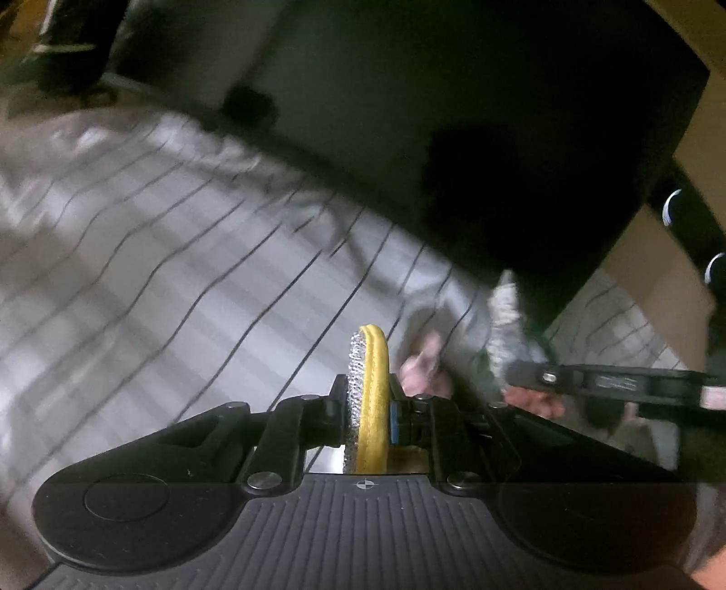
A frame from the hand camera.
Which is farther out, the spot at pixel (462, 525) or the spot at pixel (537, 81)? spot at pixel (537, 81)
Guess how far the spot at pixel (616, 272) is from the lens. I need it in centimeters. 41.9
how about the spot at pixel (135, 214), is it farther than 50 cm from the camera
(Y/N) N
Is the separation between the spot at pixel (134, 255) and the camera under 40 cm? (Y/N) Y
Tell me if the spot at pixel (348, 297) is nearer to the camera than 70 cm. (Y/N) Y
